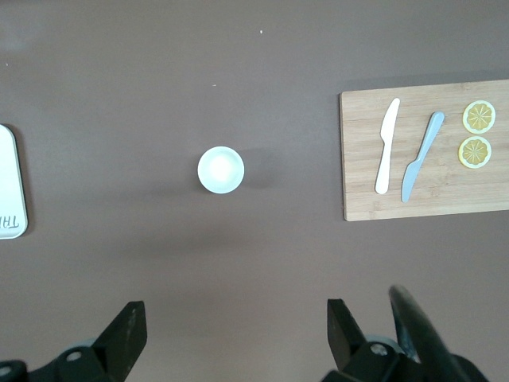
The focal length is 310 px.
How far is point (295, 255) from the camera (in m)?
0.601
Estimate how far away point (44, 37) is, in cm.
55.5
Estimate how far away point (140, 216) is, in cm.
59.5
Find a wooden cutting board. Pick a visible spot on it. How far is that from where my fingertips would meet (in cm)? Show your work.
Where the fingertips would meet: at (236, 304), depth ≈ 16.4 cm
Wooden cutting board: at (448, 187), depth ≈ 56.9 cm
Ahead = object depth - fingertip depth = 56.9 - 16.4 = 40.5 cm
Right of the fingertips ≈ 36.8 cm
Down from the fingertips ≈ -6.9 cm
Straight-line distance = √(ahead² + right² + down²) = √(40.5² + 36.8² + (-6.9)²) = 55.2 cm
